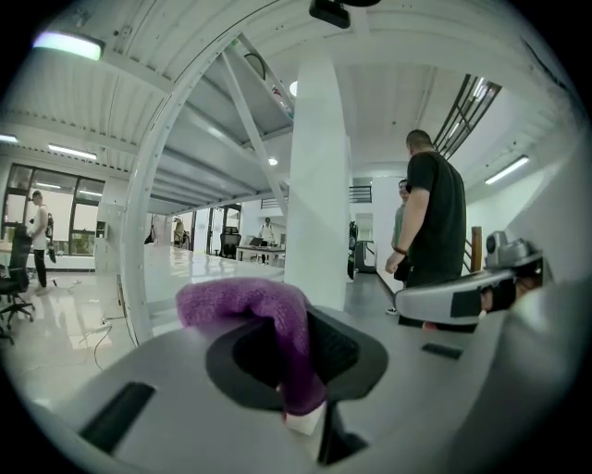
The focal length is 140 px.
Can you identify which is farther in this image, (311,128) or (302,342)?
(311,128)

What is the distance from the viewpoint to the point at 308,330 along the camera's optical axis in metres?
0.083

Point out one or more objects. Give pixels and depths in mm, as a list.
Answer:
- cloth (292, 324): 76 mm

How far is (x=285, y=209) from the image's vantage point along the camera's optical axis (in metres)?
0.569

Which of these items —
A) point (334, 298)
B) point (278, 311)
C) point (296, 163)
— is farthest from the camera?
point (296, 163)

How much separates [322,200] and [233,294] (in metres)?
0.440

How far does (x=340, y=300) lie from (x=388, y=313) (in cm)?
174.7

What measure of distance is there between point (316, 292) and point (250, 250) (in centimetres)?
190.6

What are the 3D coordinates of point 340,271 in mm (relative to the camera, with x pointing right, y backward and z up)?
(147, -429, -115)

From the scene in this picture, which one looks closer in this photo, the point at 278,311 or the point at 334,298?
the point at 278,311

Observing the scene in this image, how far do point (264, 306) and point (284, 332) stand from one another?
22 millimetres

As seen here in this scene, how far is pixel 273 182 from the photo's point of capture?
496 millimetres

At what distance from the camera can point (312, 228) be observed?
474 millimetres

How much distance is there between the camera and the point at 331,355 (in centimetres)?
6.7

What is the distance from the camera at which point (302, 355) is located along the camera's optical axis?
76 mm

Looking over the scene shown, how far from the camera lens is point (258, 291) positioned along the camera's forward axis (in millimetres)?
78

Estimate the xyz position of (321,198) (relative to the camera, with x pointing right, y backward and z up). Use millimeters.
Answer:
(91, -468, 129)

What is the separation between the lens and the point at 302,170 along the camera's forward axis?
0.503 meters
